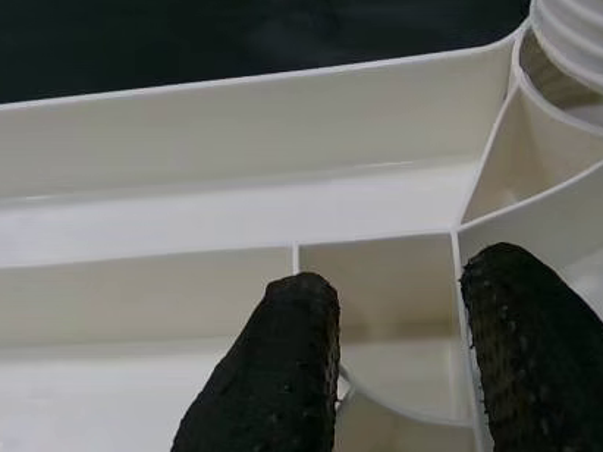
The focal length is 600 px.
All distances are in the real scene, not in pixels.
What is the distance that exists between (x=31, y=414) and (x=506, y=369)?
0.409 ft

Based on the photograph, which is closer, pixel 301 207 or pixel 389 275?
pixel 389 275

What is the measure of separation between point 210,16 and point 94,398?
138 millimetres

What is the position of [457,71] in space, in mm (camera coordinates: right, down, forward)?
(37, -37, 139)

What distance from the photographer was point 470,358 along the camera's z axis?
0.103 metres

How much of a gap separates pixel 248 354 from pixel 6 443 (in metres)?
0.106

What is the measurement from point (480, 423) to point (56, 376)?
0.364ft

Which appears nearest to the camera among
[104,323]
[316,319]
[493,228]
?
[316,319]

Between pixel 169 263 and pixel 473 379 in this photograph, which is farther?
pixel 169 263

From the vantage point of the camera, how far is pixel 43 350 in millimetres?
163

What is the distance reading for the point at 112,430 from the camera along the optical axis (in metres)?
0.143

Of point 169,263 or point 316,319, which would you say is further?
point 169,263

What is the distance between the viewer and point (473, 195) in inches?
4.84

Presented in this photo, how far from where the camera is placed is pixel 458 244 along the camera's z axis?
110mm

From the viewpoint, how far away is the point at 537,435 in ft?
0.208

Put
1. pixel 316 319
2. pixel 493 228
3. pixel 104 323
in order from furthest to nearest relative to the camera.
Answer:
1. pixel 104 323
2. pixel 493 228
3. pixel 316 319

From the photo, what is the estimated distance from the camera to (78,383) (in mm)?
155

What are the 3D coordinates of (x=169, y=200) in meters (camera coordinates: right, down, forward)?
(-0.039, -0.008, 0.183)

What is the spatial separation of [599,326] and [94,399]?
4.82 inches

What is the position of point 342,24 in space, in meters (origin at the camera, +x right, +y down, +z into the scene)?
(0.014, -0.068, 0.200)

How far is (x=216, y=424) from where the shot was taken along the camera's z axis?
0.065m

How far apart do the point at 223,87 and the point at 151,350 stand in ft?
0.228

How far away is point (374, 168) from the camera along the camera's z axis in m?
0.171
